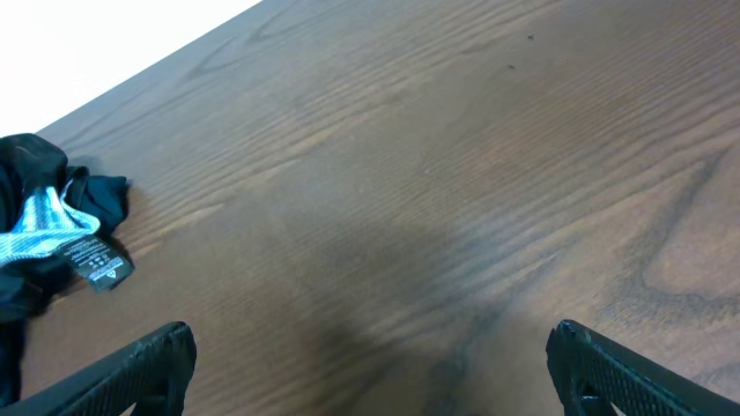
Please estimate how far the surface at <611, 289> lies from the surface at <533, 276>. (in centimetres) 3.6 cm
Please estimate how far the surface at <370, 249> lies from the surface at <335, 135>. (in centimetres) 11.9 cm
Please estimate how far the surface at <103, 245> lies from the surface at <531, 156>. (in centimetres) 33.1 cm
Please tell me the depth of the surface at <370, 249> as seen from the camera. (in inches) 9.6 in
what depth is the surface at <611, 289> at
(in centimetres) 18.5 cm
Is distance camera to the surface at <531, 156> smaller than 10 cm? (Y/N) N
